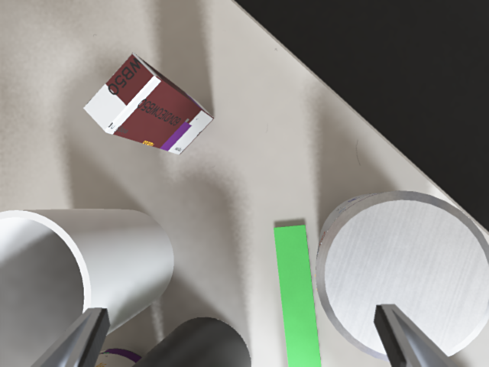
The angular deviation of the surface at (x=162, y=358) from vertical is 0 degrees.
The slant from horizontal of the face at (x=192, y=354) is 90 degrees.
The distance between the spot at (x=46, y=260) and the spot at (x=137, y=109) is 13.8 centimetres.
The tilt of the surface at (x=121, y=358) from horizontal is 90 degrees.
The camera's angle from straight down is 11 degrees.
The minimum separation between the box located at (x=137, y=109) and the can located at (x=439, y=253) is 10.9 centimetres.
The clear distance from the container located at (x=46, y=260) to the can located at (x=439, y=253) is 10.5 centimetres.
